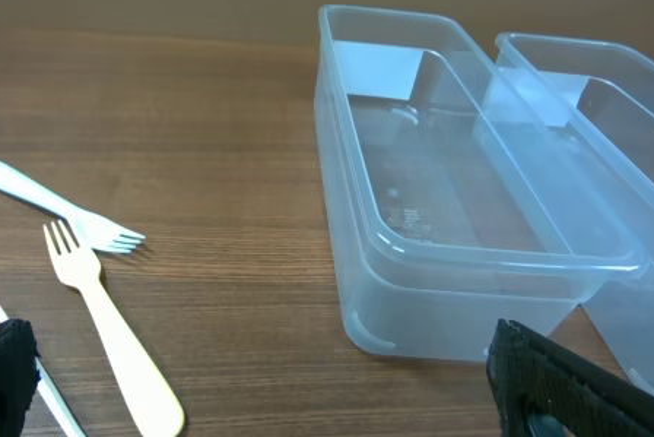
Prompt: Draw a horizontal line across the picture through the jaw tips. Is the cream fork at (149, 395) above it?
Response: no

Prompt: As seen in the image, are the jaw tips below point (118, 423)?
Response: no

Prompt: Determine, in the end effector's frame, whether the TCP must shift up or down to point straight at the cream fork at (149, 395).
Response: down

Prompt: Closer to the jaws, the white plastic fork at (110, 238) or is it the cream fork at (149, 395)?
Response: the cream fork

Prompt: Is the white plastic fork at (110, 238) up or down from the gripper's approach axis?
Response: down

